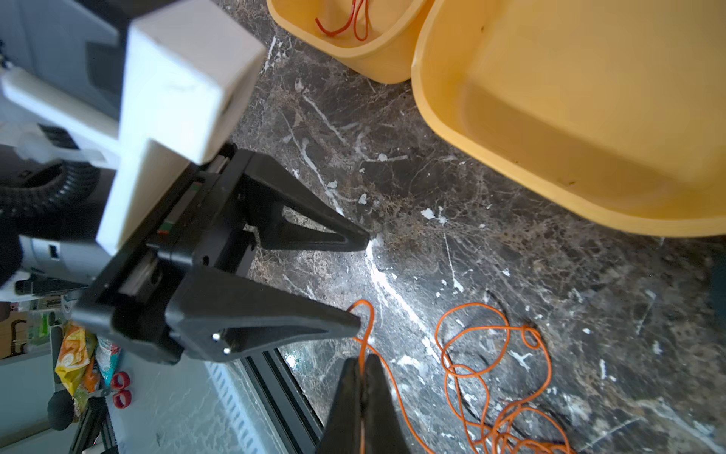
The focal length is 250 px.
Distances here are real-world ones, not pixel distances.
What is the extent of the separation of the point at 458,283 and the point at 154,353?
18.3 centimetres

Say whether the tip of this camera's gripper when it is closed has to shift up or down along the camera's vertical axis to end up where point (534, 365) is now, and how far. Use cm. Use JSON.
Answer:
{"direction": "down", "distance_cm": 3.6}

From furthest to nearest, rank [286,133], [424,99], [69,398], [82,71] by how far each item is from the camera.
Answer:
[69,398]
[286,133]
[424,99]
[82,71]

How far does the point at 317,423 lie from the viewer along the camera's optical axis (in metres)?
0.255

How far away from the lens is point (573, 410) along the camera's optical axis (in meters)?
0.155

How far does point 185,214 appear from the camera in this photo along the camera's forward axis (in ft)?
0.375

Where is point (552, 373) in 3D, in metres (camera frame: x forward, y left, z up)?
(0.161, -0.120, -0.089)

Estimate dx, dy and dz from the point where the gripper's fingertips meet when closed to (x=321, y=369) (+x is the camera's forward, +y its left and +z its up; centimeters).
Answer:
(16.1, 4.1, -8.6)

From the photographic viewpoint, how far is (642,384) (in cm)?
14.0

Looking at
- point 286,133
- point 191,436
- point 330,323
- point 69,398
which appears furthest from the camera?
point 69,398

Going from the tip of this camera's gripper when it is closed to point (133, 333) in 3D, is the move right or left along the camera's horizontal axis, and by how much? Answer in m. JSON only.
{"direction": "left", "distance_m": 0.088}

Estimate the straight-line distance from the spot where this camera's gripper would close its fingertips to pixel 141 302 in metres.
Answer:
0.090

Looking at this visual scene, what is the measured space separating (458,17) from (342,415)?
0.193 m

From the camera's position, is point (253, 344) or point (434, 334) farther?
point (434, 334)

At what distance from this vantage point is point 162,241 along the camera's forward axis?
0.105m

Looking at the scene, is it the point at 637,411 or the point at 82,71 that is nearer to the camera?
the point at 82,71

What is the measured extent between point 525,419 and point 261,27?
45.4 cm

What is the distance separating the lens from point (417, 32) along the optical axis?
0.162 meters

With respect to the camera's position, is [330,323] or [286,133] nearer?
[330,323]

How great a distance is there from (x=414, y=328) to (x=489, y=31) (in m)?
0.213

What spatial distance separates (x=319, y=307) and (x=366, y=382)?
0.044m

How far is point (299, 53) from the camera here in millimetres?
286

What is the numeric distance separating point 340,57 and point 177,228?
0.460ft

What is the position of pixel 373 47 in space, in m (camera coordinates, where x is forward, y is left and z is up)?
(0.158, -0.006, 0.103)

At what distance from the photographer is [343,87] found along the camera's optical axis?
0.831 feet

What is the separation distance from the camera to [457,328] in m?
0.191

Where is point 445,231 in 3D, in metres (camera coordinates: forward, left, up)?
(0.198, -0.063, -0.005)
